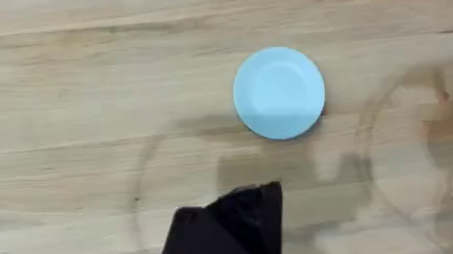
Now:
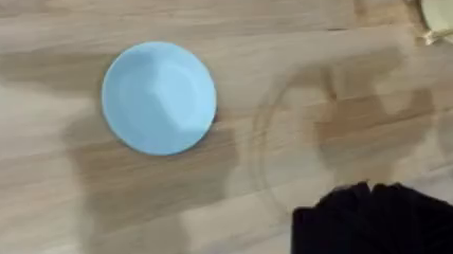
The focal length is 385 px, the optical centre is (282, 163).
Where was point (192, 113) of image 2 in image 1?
[303, 106]
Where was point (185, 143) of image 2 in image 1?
[296, 131]
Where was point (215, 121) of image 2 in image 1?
[323, 114]
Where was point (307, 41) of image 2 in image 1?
[417, 43]
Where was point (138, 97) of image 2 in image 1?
[260, 92]
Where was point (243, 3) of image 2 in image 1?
[354, 13]
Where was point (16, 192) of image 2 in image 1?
[169, 160]
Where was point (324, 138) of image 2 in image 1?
[434, 136]
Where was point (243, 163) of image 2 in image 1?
[349, 154]
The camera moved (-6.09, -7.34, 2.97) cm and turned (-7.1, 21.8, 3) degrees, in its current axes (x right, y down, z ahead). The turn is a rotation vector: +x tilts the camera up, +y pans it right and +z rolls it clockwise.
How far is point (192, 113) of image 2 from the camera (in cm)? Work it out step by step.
Same point in image 1: (303, 106)
Lens distortion: small
Corrected for the turn = (303, 106) rotated by (7.1, -21.8, -3) degrees = (145, 54)
Shift in y = 54 - 113 = -59 px
Pixels from centre = 54 - 163 = -109 px
Depth = (focal length * move down - pixels from centre * move ahead) / shift = (385 * (-7.34) - (-109) * 2.97) / (-59) = (-2825.9 - (-323.73)) / (-59) = -2502.17 / (-59) = 42.4 cm
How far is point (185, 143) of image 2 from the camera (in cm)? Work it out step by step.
Same point in image 1: (296, 131)
Lens distortion: small
Corrected for the turn = (296, 131) rotated by (7.1, -21.8, -3) degrees = (139, 81)
Shift in y = 81 - 143 = -62 px
Pixels from centre = 81 - 163 = -82 px
Depth = (focal length * move down - pixels from centre * move ahead) / shift = (385 * (-7.34) - (-82) * 2.97) / (-62) = (-2825.9 - (-243.54)) / (-62) = -2582.36 / (-62) = 41.7 cm
